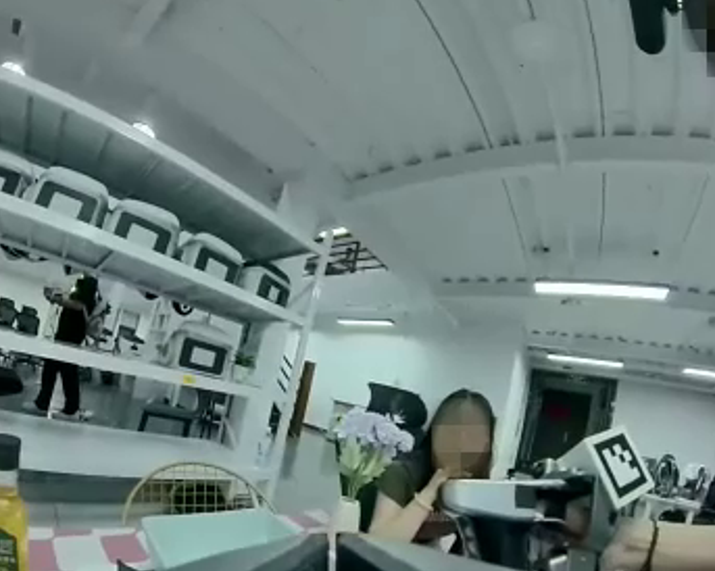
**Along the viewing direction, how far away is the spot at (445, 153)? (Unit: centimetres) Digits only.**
223.5

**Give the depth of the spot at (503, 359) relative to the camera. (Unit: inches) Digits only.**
158.7

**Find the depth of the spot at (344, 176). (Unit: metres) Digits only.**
2.728

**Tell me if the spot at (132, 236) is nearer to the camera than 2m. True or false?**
True

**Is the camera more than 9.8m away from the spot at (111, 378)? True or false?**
False

